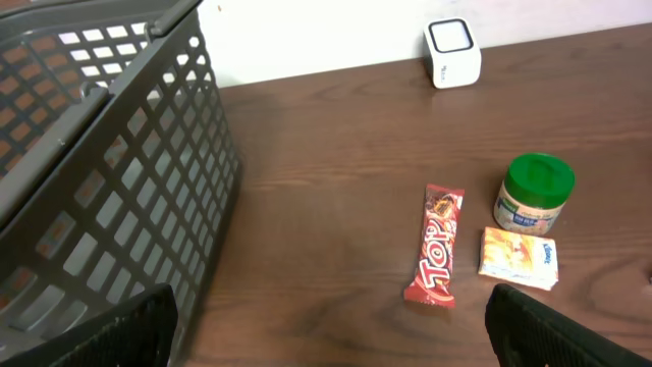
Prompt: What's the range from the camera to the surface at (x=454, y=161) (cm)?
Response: 51.0 cm

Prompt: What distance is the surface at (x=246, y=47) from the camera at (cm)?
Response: 71.3 cm

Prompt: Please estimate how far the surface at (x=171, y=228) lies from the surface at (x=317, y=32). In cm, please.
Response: 54.1 cm

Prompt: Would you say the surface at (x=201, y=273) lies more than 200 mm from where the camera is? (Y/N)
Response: Y

